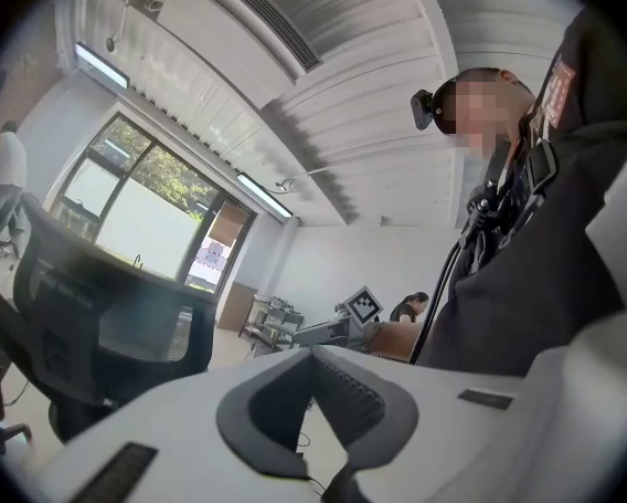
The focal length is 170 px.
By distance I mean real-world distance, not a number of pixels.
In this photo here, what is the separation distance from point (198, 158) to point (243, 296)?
446.4 cm

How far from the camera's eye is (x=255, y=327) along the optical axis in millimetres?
4691

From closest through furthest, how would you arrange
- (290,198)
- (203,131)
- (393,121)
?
(393,121), (203,131), (290,198)

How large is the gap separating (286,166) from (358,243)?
2.85 meters

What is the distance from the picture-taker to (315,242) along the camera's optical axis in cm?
561.2

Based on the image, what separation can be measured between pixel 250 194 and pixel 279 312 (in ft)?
12.46

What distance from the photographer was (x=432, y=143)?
2069 millimetres

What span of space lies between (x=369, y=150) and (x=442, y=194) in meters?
1.82

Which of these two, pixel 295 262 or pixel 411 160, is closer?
pixel 411 160

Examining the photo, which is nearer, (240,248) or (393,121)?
(393,121)

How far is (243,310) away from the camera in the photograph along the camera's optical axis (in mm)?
5175

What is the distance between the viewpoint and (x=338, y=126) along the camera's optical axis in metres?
2.49

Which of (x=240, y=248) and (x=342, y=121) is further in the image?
(x=240, y=248)

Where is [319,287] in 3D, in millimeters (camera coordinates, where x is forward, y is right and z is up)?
(4782, 179, -1077)

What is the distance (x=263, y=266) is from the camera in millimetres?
5816

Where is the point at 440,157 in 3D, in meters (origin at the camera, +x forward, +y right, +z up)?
(2.214, 2.193, 1.662)

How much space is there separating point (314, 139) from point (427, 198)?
2744 mm

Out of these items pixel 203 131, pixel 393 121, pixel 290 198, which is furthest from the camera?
pixel 290 198

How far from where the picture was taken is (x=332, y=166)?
319.0cm

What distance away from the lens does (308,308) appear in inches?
184.88

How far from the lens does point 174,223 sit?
398.1 centimetres

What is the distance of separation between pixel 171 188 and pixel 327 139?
4.44m

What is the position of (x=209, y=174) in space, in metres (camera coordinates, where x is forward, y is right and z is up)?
(4.310, -3.151, 2.355)
